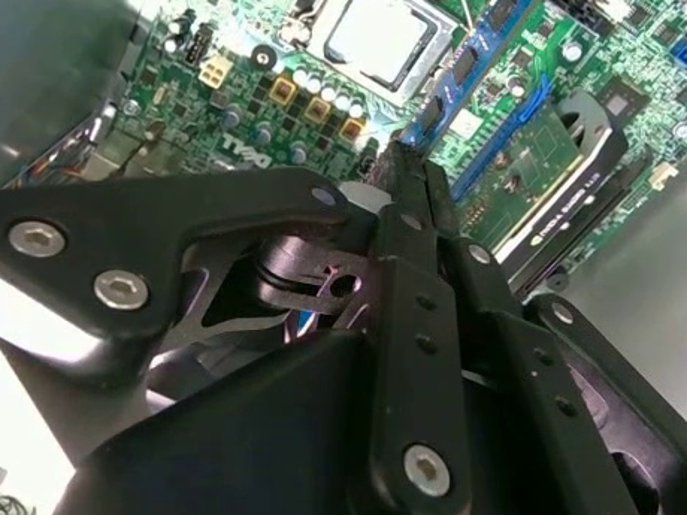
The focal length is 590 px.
The distance from the camera to point (132, 509) is 6 centimeters.
Between point (176, 300) and the green card at (541, 150), the object deeper in the scene is the green card at (541, 150).
From the camera's viewpoint, the closer of point (196, 57) and point (332, 447) is point (332, 447).
Between point (81, 12) and point (321, 2), the one more in the foreground is point (81, 12).
Measured from the camera, point (100, 369) is 7 centimeters away.
A string stretched from the green card at (541, 150) to point (332, 447) would measure 19 centimeters.
The estimated distance from point (196, 57) to point (176, 300) is 21 centimeters.
